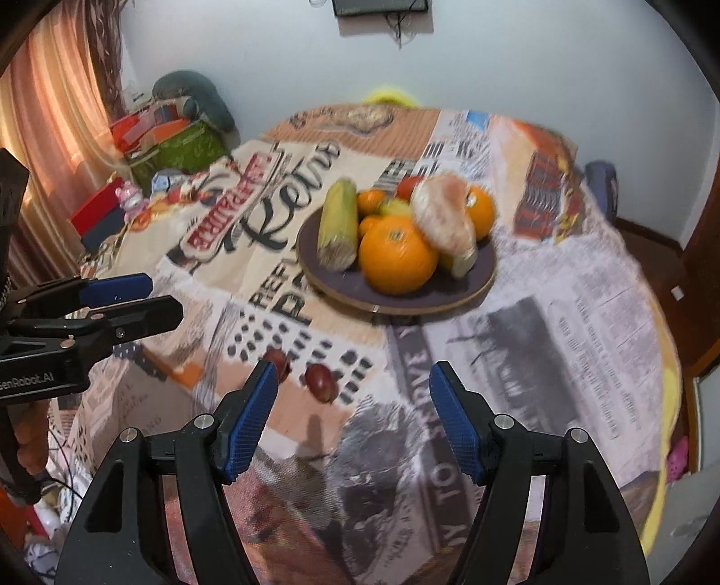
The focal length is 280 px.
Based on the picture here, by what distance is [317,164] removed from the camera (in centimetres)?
39.8

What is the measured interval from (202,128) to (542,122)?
1764 millimetres

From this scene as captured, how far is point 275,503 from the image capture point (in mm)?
127

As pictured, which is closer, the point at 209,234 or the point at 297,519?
the point at 297,519

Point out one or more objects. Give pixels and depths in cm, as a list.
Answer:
- plate (405, 302): 21.4 cm

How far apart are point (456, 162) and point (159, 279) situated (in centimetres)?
43.7

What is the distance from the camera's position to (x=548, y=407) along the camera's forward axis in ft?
0.50

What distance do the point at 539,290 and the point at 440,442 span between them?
0.16 meters

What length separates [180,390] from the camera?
0.19 meters

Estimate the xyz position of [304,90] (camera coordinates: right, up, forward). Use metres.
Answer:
(-0.236, 1.033, 1.089)

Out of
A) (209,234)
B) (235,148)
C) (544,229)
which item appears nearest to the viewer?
(544,229)

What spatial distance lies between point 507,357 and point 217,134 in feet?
5.79

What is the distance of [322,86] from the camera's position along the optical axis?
3.477ft

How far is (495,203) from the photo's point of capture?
0.987 ft

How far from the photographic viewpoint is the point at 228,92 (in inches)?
44.11

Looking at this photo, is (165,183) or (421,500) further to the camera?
(165,183)

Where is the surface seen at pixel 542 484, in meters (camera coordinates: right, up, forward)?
(0.124, -0.122, 0.118)

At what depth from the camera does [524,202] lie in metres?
0.29
